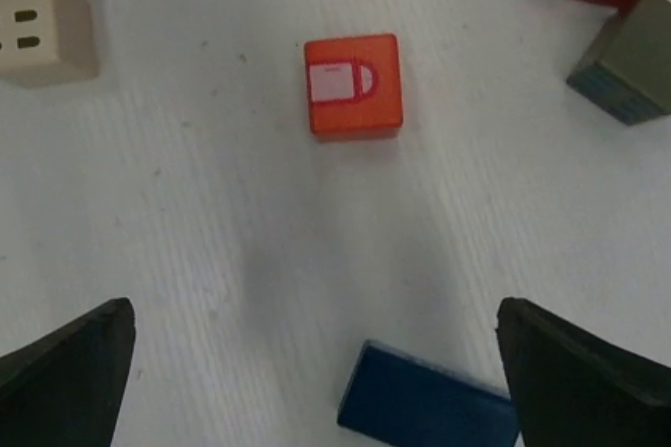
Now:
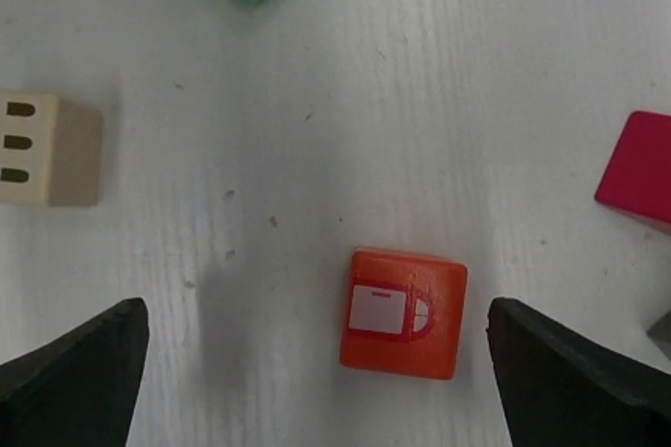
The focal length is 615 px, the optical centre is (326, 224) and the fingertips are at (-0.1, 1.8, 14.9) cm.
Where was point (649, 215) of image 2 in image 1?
out of view
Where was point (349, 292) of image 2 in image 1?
[306, 74]
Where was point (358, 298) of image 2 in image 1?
[315, 76]
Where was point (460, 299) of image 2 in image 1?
[395, 60]
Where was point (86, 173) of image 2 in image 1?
[85, 46]
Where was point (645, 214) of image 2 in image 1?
out of view
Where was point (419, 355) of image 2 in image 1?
[373, 110]
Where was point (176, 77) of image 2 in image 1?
out of view
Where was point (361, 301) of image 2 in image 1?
[318, 78]
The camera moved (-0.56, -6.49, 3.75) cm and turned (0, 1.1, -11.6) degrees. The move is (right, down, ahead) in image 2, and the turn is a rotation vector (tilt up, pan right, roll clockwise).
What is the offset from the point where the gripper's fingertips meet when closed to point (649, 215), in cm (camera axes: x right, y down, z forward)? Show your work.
Match in image 1: out of view, so can't triangulate
Depth by eye ~ 16.8 cm
Right of the camera = (x - centre x) * depth / focal length = (649 - 326) * 16.8 / 615 = 8.8 cm
Down from the camera = (y - centre y) * depth / focal length = (215 - 224) * 16.8 / 615 = -0.2 cm
Offset = (right, down, depth) - fingertips = (8.8, -0.2, 16.8) - (-0.1, 1.8, 14.9) = (8.9, -2.0, 1.9) cm
Between the fingers? no
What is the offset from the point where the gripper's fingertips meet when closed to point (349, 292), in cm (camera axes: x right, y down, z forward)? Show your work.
Match in image 1: (306, 74)
Lens distortion: small
With the camera's turn undone = (306, 74) rotated by (0, -1.1, 11.6) degrees = (325, 72)
Shift in y = 72 - 292 = -220 px
Pixels from centre = 72 - 224 = -152 px
Depth = (focal length * move down - pixels from centre * move ahead) / shift = (615 * (-6.49) - (-152) * 3.75) / (-220) = (-3991.35 - (-570)) / (-220) = -3421.35 / (-220) = 15.6 cm
Right of the camera = (x - centre x) * depth / focal length = (349 - 326) * 15.6 / 615 = 0.6 cm
Down from the camera = (y - centre y) * depth / focal length = (292 - 224) * 15.6 / 615 = 1.7 cm
Offset = (right, down, depth) - fingertips = (0.6, 1.7, 15.6) - (-0.1, 1.8, 14.9) = (0.7, -0.1, 0.7) cm
Between the fingers? yes
